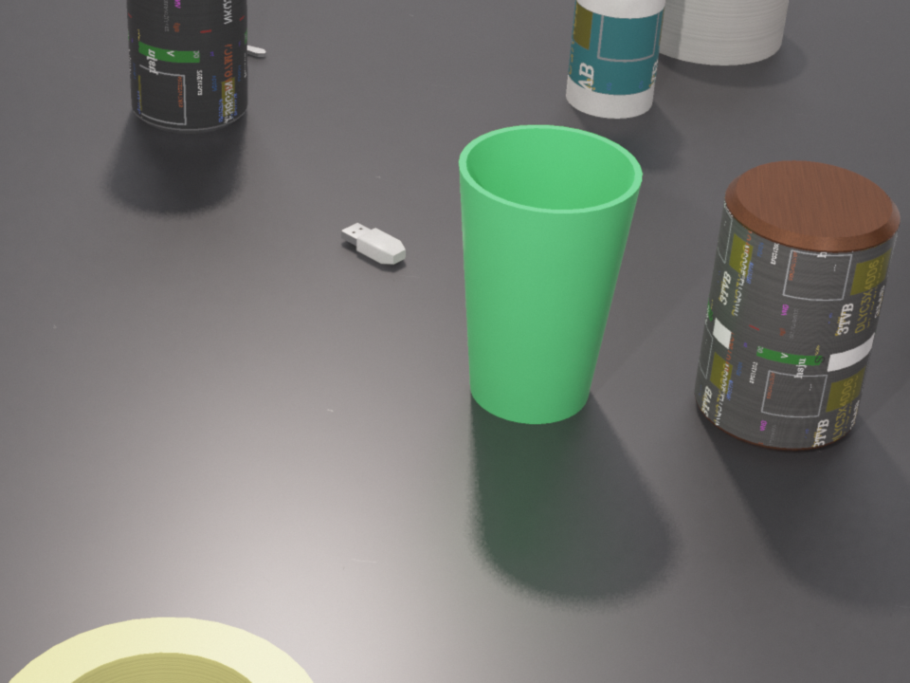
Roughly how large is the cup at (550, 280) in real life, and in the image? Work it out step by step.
Actual span ≈ 13.1 cm
Edges: (550, 125), (550, 422)
Span in the image = 422 - 125 = 297 px
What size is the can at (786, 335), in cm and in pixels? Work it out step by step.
Actual span ≈ 12.7 cm
Edges: (764, 448), (821, 163)
Span in the image = sqrt((821 - 764)^2 + (448 - 163)^2) = 291 px
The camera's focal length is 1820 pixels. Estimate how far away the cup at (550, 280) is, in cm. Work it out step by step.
Depth = focal length * actual span / span in the image = 1820 * 13.1 / 297 = 80.3 cm
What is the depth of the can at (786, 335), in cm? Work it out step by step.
Depth = focal length * actual span / span in the image = 1820 * 12.7 / 291 = 79.4 cm
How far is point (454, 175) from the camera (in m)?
0.999
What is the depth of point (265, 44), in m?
1.126
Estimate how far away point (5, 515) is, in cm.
74.0
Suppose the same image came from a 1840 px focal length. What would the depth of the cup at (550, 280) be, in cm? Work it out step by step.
Depth = focal length * actual span / span in the image = 1840 * 13.1 / 297 = 81.2 cm
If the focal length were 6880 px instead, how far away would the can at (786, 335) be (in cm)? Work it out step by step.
Depth = focal length * actual span / span in the image = 6880 * 12.7 / 291 = 300.3 cm
